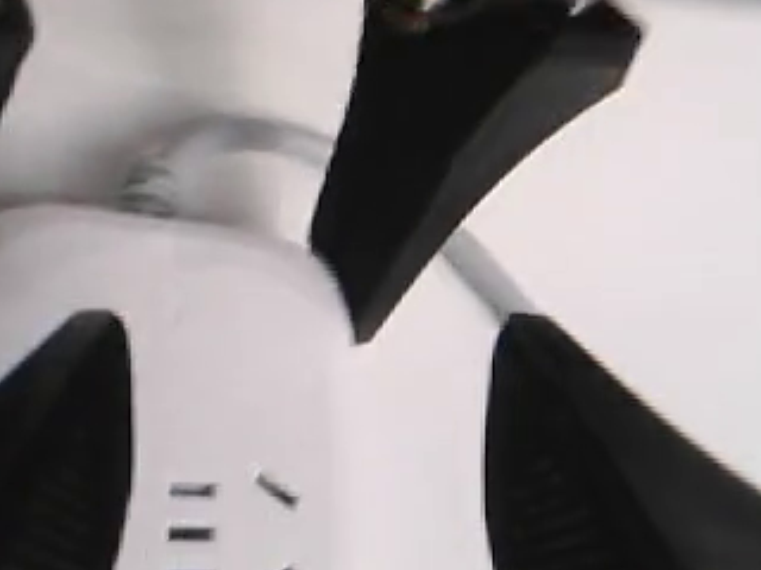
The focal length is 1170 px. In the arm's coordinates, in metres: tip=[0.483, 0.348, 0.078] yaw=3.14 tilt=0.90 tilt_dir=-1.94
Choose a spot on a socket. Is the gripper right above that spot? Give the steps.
Socket: pixel (229, 533)
Going straight down, the gripper lands at: (58, 557)
Error right in the image ≈ 0.020 m
Error up in the image ≈ 0.002 m
Image right, in the arm's axes = (cos(yaw), sin(yaw)) = (cos(3.14), sin(3.14)) = (-1.000, 0.002)
Image up, in the arm's axes = (-sin(yaw), cos(yaw)) = (-0.002, -1.000)
Move = error right × image right + error up × image up = 0.020 × (-1.000, 0.002) + 0.002 × (-0.002, -1.000) = (-0.020, -0.002) m
Goal = tip + move = (0.483, 0.348) + (-0.020, -0.002) = (0.463, 0.346) m
Distance to move = √((-0.020)² + (-0.002)²) = 0.02010 m
Lined up (within 0.02 m)? 0.02010 ≥ 0.02, so no
